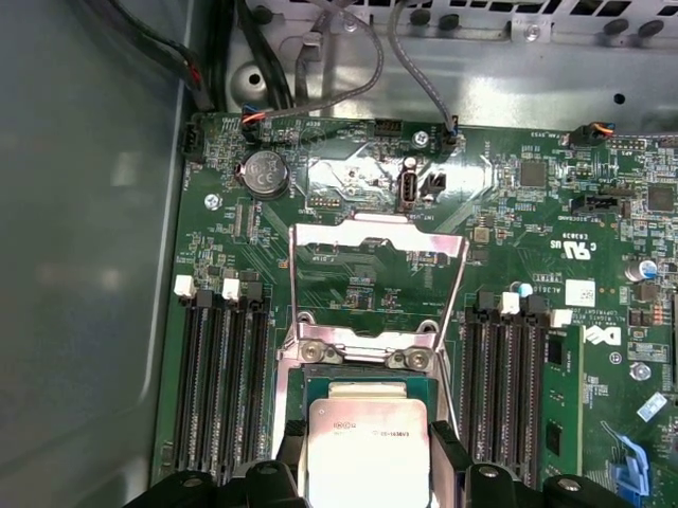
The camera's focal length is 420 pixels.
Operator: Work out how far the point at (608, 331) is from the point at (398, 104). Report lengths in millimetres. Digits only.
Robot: 145
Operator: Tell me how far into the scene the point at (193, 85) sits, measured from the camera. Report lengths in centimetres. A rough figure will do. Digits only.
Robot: 18
